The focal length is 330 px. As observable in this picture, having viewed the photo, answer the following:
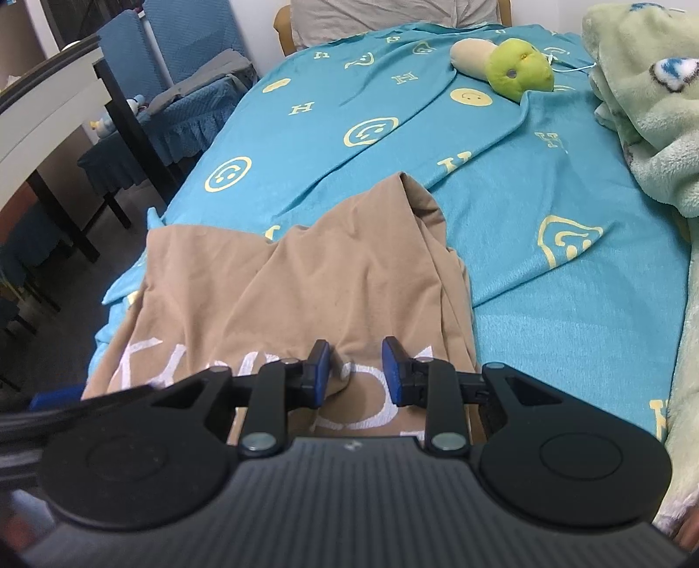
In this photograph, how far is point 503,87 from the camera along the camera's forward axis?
40.7 centimetres

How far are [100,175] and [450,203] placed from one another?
1.391 metres

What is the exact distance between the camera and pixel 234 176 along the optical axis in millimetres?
401

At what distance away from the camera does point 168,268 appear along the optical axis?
21.9 cm

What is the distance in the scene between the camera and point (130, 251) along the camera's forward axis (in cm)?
110.9

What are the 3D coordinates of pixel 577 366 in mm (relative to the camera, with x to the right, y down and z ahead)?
(140, 60, 164)

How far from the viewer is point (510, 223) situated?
24.4cm

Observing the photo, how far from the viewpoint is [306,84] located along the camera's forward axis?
23.38 inches

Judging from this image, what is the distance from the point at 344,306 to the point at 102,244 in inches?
64.78

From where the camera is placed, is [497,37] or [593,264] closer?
[593,264]

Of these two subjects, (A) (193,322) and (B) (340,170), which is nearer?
(A) (193,322)

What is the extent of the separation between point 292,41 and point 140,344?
44.48 inches

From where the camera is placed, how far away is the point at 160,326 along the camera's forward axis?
17.8 cm

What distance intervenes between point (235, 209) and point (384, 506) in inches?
14.13

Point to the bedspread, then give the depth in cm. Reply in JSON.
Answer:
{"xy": [546, 197], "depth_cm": 25.7}

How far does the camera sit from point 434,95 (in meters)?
0.424

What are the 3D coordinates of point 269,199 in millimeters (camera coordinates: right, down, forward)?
(-94, -81, 346)

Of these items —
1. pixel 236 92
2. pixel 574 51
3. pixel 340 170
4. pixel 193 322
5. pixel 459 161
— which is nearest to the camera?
pixel 193 322
